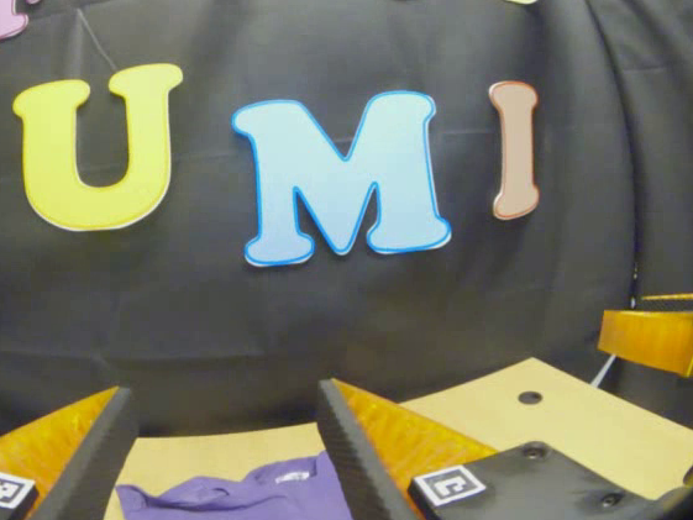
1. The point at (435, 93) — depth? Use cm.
73.2 cm
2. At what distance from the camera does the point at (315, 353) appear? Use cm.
76.0 cm
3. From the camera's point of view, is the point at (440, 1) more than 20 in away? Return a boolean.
true
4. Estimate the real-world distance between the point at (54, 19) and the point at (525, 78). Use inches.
41.9 in
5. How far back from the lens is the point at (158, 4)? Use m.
0.545 m
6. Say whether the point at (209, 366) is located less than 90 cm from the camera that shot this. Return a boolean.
true
